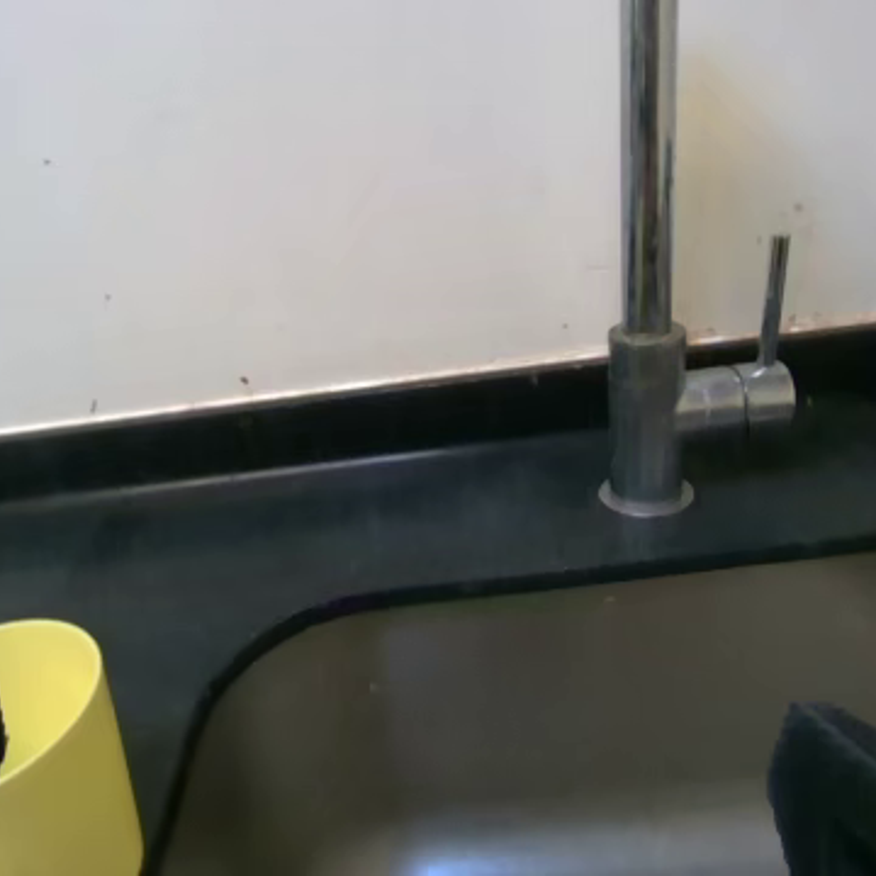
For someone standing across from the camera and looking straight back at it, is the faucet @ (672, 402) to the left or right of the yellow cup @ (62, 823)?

left

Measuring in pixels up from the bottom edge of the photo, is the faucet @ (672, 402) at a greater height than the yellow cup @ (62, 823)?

yes

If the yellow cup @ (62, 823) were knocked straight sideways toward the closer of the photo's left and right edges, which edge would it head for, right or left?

left

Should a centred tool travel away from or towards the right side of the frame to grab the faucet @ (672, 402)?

towards

